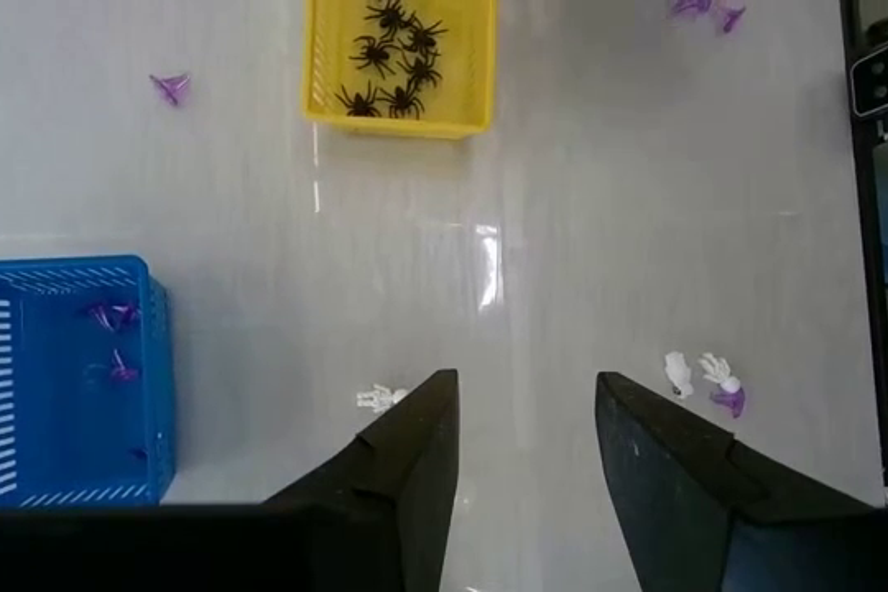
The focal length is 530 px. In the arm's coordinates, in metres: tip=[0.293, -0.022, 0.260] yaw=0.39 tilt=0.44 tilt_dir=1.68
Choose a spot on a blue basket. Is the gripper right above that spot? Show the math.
Blue basket: at (61, 428)
Going straight down, the gripper lands at: (449, 357)
Error right in the picture ≈ -0.246 m
Error up in the picture ≈ -0.045 m
Picture right, in the arm's axes = (cos(yaw), sin(yaw)) = (cos(0.39), sin(0.39)) = (0.925, 0.380)
Picture up, in the arm's axes = (-sin(yaw), cos(yaw)) = (-0.380, 0.925)
Move = error right · picture right + error up · picture up = -0.246 · (0.925, 0.380) + (-0.045) · (-0.380, 0.925) = (-0.210, -0.135) m
New position = tip + move = (0.293, -0.022) + (-0.210, -0.135) = (0.083, -0.157) m
Distance to move = √((-0.210)² + (-0.135)²) = 0.250 m
Lined up (within 0.02 m)? 0.250 ≥ 0.02, so no
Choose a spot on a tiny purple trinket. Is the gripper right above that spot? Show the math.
Tiny purple trinket: at (171, 84)
Going straight down, the gripper lands at: (449, 357)
Error right in the picture ≈ -0.186 m
Error up in the picture ≈ 0.180 m
Picture right, in the arm's axes = (cos(yaw), sin(yaw)) = (cos(0.39), sin(0.39)) = (0.925, 0.380)
Picture up, in the arm's axes = (-sin(yaw), cos(yaw)) = (-0.380, 0.925)
Move = error right · picture right + error up · picture up = -0.186 · (0.925, 0.380) + 0.180 · (-0.380, 0.925) = (-0.240, 0.096) m
New position = tip + move = (0.293, -0.022) + (-0.240, 0.096) = (0.053, 0.074) m
Distance to move = √((-0.240)² + 0.096²) = 0.258 m
Lined up (within 0.02 m)? 0.258 ≥ 0.02, so no
